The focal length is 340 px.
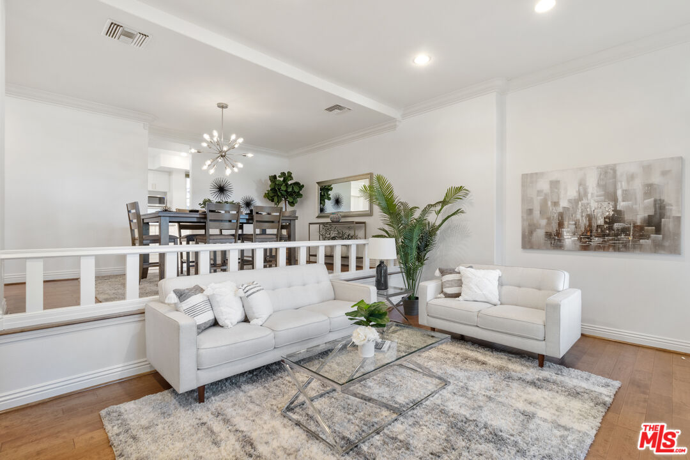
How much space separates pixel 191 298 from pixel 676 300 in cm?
410

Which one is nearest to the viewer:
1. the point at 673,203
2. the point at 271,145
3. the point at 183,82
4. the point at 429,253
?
the point at 673,203

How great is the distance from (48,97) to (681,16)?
682 cm

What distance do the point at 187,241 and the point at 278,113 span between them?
2295 mm

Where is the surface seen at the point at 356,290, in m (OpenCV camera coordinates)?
(0.11, 0.57, 3.17)

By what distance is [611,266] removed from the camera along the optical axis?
3348 mm

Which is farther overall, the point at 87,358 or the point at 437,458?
the point at 87,358

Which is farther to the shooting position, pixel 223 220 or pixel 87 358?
pixel 223 220

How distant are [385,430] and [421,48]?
10.9ft

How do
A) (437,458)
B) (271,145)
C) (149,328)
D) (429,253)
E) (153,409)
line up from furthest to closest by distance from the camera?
(271,145), (429,253), (149,328), (153,409), (437,458)

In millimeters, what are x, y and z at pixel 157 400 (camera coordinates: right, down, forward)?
(-1168, 1064, 2088)

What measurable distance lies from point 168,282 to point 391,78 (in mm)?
3279

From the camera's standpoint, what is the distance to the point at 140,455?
1.58 metres

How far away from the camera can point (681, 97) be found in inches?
118

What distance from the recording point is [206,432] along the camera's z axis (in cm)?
177

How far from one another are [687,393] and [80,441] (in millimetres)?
3695

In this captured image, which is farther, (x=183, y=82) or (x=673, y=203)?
(x=183, y=82)

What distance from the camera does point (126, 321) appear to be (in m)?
2.44

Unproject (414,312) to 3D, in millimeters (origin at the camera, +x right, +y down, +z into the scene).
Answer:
(881, 1034, 4223)

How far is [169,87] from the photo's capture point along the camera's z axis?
404cm

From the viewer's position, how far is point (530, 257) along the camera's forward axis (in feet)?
12.8

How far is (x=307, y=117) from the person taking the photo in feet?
16.8

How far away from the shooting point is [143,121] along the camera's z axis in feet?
16.8
